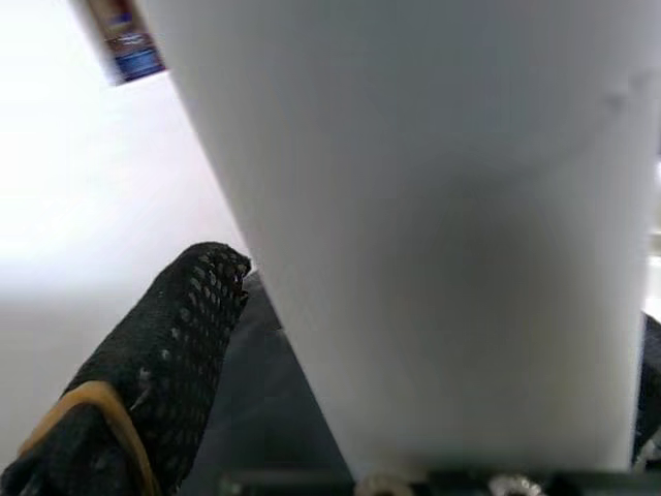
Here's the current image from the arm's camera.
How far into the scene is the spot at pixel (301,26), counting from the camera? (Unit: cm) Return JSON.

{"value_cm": 4.5}

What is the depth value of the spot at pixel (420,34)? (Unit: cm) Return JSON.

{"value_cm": 4.3}

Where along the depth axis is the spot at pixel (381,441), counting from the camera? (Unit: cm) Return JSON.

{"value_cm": 6.5}

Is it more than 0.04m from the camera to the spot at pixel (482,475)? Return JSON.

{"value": true}

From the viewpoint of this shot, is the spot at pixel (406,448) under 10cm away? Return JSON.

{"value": true}

